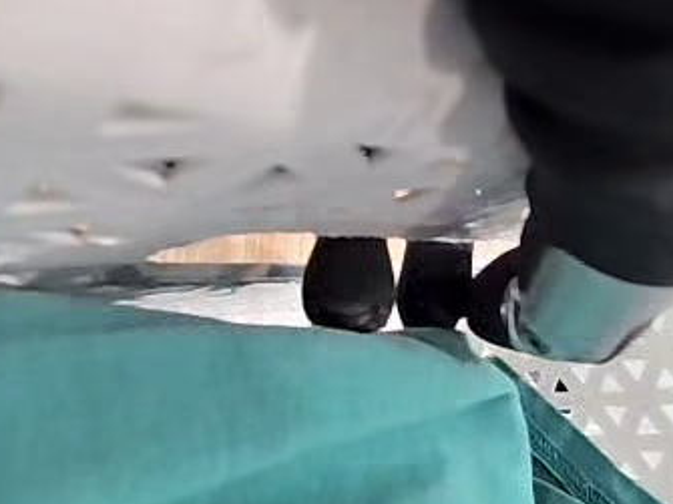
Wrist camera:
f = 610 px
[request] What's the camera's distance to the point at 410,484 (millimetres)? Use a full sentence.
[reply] The point at 410,484 sits 96 mm from the camera.
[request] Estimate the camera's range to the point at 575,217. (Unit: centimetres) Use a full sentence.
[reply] The z-distance from the camera to the point at 575,217 is 7.5 cm.
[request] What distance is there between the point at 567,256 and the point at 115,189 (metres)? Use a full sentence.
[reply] Measured point to point, the point at 567,256 and the point at 115,189 are 0.060 m apart.
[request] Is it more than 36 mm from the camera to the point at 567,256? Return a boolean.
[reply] true
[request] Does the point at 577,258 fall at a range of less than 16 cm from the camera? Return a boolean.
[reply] true
